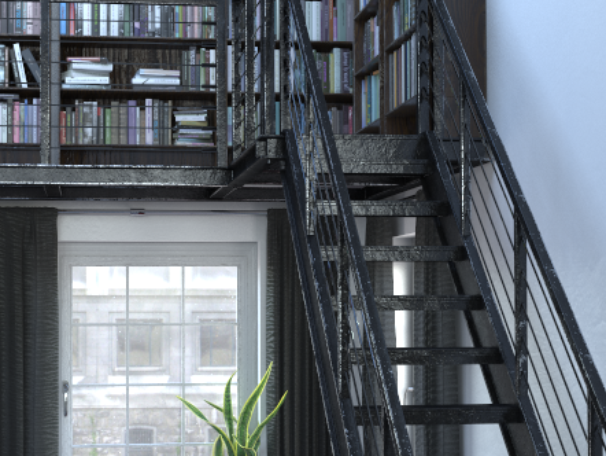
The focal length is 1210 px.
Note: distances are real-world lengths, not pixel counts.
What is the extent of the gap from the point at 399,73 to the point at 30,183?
5.95 ft

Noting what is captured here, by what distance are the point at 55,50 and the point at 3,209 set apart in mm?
944

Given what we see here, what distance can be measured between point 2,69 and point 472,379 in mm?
3010

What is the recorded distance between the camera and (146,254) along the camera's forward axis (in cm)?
688

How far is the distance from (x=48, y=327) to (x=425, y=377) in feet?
7.29

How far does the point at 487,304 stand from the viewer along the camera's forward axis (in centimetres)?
410

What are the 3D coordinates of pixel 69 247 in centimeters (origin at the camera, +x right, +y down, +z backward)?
(-132, 11, -681)

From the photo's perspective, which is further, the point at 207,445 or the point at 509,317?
the point at 207,445

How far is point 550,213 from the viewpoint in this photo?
4.35 m

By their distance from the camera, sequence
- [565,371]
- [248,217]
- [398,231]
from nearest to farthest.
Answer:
[565,371] < [398,231] < [248,217]

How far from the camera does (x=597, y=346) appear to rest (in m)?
3.95

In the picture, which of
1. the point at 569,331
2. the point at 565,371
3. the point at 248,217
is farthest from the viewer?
the point at 248,217

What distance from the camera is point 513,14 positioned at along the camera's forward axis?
15.6 feet

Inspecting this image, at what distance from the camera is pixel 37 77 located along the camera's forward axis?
6443mm

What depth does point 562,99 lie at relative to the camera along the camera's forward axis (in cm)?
426

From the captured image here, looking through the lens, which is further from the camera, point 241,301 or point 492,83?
point 241,301

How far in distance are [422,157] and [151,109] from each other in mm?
2137

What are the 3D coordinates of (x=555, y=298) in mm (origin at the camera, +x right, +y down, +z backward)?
(719, 202, -3503)

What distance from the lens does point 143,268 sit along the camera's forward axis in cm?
689

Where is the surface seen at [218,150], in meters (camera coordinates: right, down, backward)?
(-0.41, -0.38, -5.92)

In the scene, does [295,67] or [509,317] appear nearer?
[509,317]

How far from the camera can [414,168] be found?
4.76m

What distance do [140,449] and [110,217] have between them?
133cm
